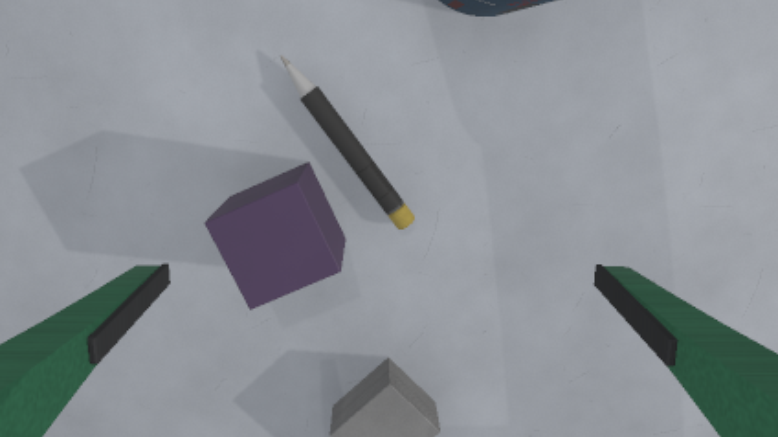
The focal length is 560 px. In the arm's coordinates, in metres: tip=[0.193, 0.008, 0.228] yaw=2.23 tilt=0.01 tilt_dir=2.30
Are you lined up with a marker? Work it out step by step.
Marker: pixel (351, 149)
Where the gripper would land: (377, 152)
Gap right in the picture ≈ -0.013 m
Gap up in the picture ≈ 0.003 m
Picture right, in the arm's axes = (cos(yaw), sin(yaw)) = (cos(2.23), sin(2.23)) = (-0.612, 0.790)
Picture up, in the arm's axes = (-sin(yaw), cos(yaw)) = (-0.790, -0.612)
Move = gap right * picture right + gap up * picture up = -0.013 * (-0.612, 0.790) + 0.003 * (-0.790, -0.612) = (0.006, -0.012) m
Goal = tip + move = (0.193, 0.008) + (0.006, -0.012) = (0.199, -0.004) m
Distance to move = sqrt(0.006^2 + (-0.012)^2) = 0.013 m
Lined up (within 0.02 m)? 0.013 < 0.02, so yes
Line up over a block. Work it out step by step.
Block: pixel (277, 235)
Where the gripper would land: (377, 152)
Gap right in the picture ≈ -0.044 m
Gap up in the picture ≈ -0.029 m
Picture right, in the arm's axes = (cos(yaw), sin(yaw)) = (cos(2.23), sin(2.23)) = (-0.612, 0.790)
Picture up, in the arm's axes = (-sin(yaw), cos(yaw)) = (-0.790, -0.612)
Move = gap right * picture right + gap up * picture up = -0.044 * (-0.612, 0.790) + (-0.029) * (-0.790, -0.612) = (0.050, -0.017) m
Goal = tip + move = (0.193, 0.008) + (0.050, -0.017) = (0.243, -0.009) m
Distance to move = sqrt(0.050^2 + (-0.017)^2) = 0.053 m
Lined up before the move (within 0.02 m)? 0.053 >= 0.02, so no
